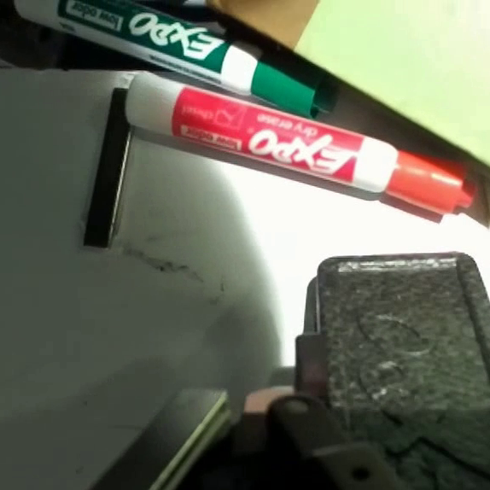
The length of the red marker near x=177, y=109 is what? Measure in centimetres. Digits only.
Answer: 12.1
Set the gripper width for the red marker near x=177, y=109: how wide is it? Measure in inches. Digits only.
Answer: 0.7
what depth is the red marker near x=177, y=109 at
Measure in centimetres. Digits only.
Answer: 21.0
